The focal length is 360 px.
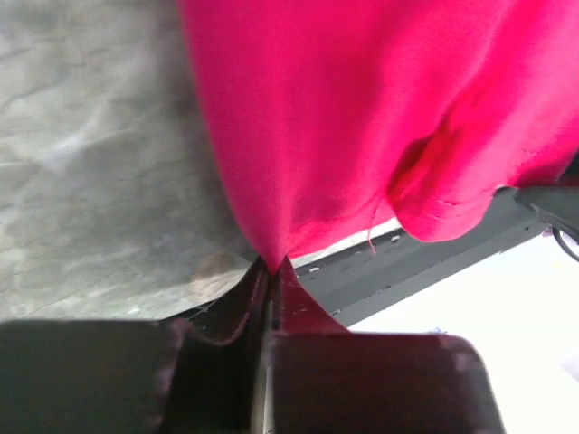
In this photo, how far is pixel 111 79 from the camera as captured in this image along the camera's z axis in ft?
0.225

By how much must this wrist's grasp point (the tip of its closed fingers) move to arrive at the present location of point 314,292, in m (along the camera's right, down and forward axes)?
(0.021, 0.024, 0.051)

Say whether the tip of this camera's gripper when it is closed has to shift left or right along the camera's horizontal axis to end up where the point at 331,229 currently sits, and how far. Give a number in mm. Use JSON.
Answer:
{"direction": "right", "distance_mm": 24}

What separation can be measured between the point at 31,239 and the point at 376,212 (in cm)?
12.1

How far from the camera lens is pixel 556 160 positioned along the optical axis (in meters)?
0.170

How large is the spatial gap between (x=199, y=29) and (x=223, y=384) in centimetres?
6.4

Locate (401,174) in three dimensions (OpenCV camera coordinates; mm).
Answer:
(43, -17, 136)

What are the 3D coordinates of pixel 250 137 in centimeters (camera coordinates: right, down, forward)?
(-1.0, -2.1, 9.2)

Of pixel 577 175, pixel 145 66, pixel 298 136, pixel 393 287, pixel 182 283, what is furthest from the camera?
pixel 393 287

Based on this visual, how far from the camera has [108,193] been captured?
88 millimetres

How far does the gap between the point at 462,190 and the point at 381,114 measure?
0.049 metres

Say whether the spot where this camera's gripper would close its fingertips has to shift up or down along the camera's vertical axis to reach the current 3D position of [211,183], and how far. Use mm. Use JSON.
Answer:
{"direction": "up", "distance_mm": 28}

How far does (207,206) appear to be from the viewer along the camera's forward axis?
0.359 ft

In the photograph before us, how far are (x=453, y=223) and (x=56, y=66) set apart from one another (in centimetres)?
13.6

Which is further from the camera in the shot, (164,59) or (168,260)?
(168,260)

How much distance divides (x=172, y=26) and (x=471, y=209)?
0.401ft

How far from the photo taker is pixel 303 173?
113 millimetres

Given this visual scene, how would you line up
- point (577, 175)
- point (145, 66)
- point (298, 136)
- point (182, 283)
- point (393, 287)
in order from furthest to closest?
point (393, 287) → point (577, 175) → point (182, 283) → point (298, 136) → point (145, 66)

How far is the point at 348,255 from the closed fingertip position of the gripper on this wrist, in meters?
0.054

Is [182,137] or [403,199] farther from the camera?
[403,199]

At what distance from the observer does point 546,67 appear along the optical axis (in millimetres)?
109

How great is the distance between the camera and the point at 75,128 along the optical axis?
73 millimetres

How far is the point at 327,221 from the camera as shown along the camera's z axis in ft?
0.461

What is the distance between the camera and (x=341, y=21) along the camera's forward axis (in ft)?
0.259

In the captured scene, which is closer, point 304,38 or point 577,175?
point 304,38

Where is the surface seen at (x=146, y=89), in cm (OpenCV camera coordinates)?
(-3.0, -2.7, 7.3)

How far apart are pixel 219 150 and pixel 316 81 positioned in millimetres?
30
